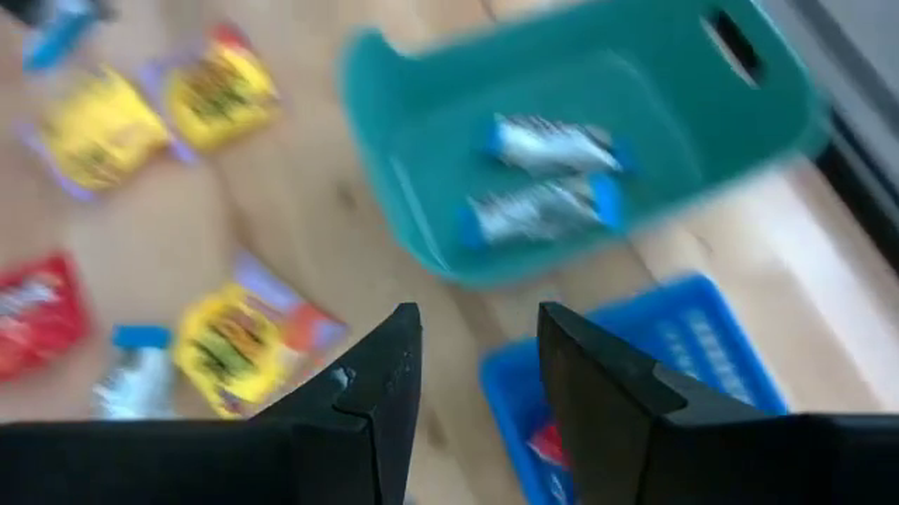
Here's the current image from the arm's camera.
Which is closer to the gripper's fingertips, the blue basket at pixel 676,323 or the teal bin at pixel 676,72?
Answer:
blue basket
Picture-wise, does getting the blue basket at pixel 676,323 to the yellow Sour Patch packet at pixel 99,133 require moving it down or up?
Answer:
up
From the camera's view, compared with the yellow Sour Patch packet, is the teal bin at pixel 676,72 right or left?
Answer:
right
